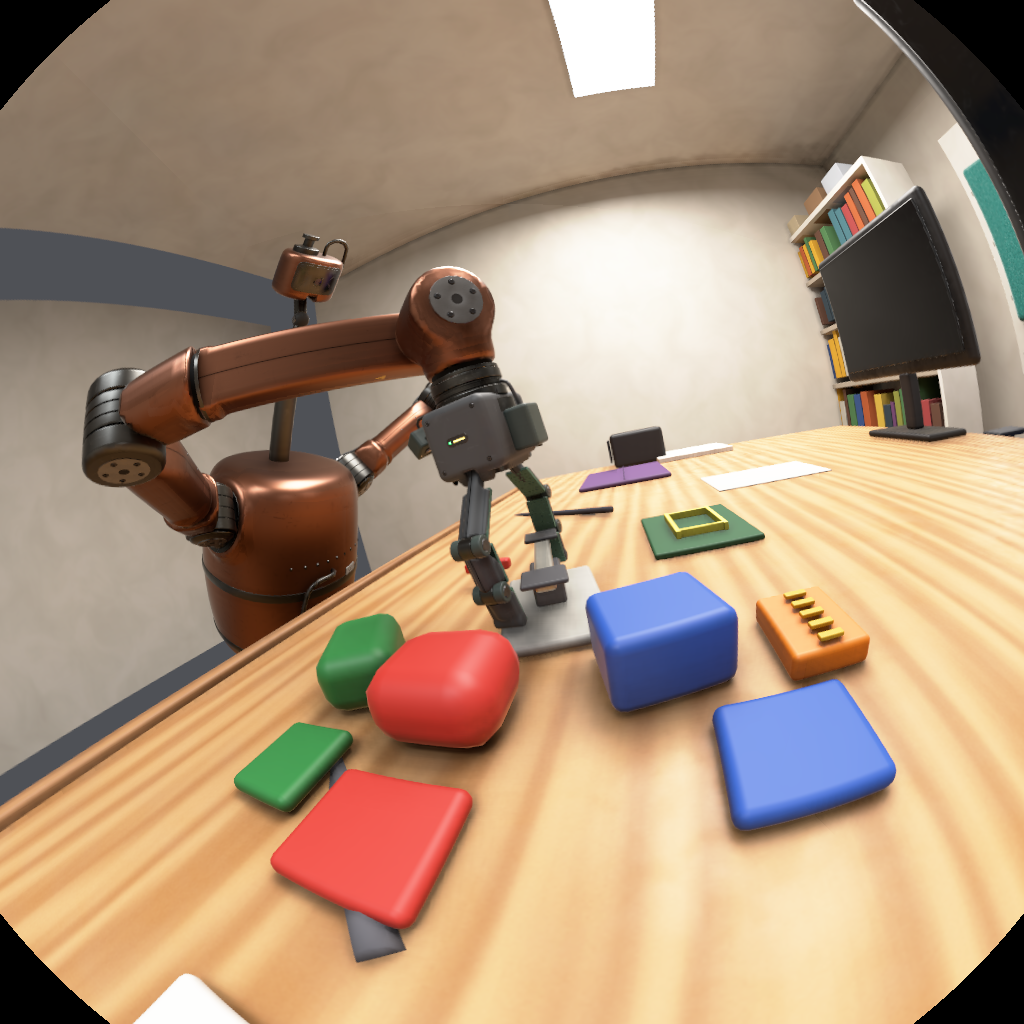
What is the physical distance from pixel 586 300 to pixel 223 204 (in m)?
2.71

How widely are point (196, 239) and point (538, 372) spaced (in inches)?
111.90

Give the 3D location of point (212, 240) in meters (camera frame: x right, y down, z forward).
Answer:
(-2.159, -1.958, 1.748)

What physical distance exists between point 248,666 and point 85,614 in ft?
9.45

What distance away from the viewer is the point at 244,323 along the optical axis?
3.14m

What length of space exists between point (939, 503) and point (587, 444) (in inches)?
103.40

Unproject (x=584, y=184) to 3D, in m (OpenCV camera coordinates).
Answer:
(0.589, -2.662, 2.370)

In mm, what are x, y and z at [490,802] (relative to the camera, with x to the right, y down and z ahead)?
(-10, 131, 143)

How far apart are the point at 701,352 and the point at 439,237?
2363mm

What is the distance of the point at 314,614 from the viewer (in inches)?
17.86

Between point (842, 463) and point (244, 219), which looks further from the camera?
point (244, 219)

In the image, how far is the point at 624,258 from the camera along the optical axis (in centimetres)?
245.9

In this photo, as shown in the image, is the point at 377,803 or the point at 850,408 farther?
the point at 850,408

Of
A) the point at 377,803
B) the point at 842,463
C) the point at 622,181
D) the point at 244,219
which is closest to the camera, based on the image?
the point at 377,803

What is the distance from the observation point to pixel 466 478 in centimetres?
30.8

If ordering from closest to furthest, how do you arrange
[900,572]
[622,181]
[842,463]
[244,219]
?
[900,572], [842,463], [244,219], [622,181]

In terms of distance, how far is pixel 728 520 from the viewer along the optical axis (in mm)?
445

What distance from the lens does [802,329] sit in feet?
7.19

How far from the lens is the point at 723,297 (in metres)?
2.33

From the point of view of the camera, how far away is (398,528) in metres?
3.44

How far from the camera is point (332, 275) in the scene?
678 mm

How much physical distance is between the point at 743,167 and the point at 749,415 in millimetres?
2231

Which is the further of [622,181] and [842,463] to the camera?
[622,181]
